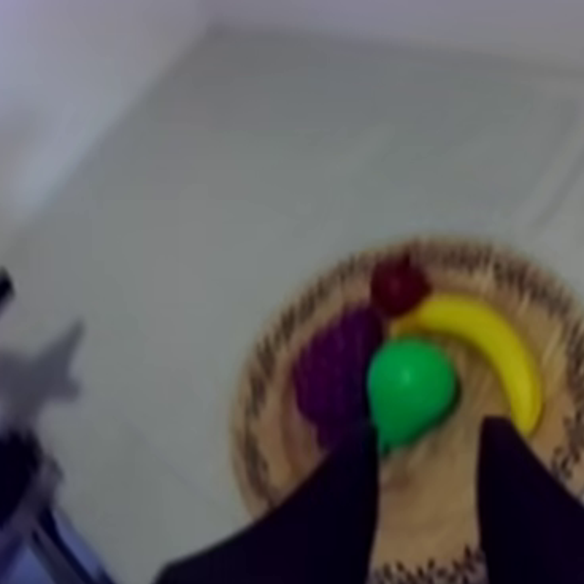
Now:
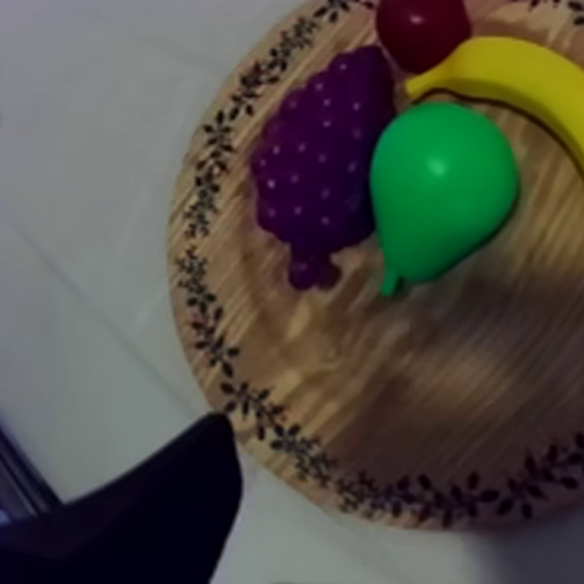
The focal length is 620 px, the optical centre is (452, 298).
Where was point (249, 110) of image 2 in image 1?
[287, 337]
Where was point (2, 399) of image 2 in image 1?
[82, 526]
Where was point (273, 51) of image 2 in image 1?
[303, 301]
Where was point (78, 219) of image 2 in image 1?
[158, 403]
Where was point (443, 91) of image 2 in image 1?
[414, 328]
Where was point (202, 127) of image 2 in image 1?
[255, 347]
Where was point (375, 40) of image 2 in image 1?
[369, 296]
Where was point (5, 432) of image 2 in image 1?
[85, 552]
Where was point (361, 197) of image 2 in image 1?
[362, 393]
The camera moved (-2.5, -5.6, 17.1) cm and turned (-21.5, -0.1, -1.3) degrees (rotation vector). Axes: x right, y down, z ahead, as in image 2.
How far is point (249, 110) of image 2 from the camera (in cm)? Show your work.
Same point in image 1: (287, 337)
Lens distortion: too large to triangulate
Estimated depth ~ 32.9 cm
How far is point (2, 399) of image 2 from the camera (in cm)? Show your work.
Same point in image 1: (82, 526)
Lens distortion: too large to triangulate
Estimated depth ~ 36.1 cm
